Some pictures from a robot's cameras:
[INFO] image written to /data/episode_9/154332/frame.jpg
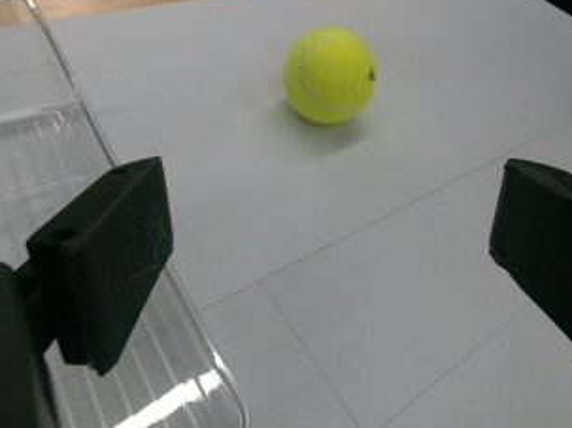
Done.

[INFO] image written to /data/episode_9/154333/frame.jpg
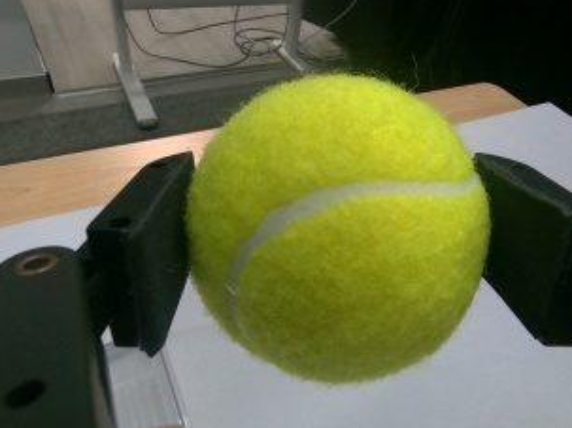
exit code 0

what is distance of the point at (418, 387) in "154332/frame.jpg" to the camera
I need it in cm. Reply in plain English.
Roughly 19.6cm from the viewpoint.
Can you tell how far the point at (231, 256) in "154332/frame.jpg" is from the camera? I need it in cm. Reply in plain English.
The depth is 22.7cm.
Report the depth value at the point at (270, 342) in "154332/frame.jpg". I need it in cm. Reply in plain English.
Somewhere near 20.1cm.
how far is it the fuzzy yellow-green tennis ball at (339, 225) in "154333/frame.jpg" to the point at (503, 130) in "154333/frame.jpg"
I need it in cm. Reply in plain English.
Around 51.3cm, point to point.
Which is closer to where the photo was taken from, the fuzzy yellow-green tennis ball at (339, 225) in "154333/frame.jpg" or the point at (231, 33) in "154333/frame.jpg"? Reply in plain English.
That would be the fuzzy yellow-green tennis ball at (339, 225) in "154333/frame.jpg".
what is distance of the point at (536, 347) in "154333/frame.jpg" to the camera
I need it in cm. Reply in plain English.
Approximately 28.9cm.
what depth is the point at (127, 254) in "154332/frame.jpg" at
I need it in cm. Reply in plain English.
Its depth is about 8.3cm.
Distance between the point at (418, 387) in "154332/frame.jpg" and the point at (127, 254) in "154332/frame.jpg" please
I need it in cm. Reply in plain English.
~16.8cm
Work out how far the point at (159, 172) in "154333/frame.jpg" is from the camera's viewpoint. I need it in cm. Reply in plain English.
About 9.9cm.
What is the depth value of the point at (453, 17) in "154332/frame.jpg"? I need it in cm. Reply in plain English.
I'd estimate 46.0cm.
